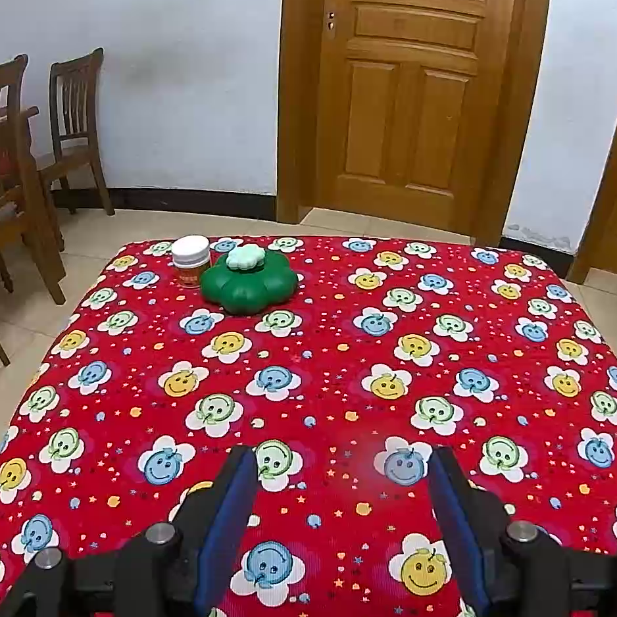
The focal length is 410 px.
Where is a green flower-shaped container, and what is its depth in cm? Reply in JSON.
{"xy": [240, 291], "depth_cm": 35.7}
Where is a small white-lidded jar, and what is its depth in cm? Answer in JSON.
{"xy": [189, 252], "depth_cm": 37.1}
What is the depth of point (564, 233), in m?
1.48
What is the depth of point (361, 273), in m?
0.43
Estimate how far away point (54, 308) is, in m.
1.23
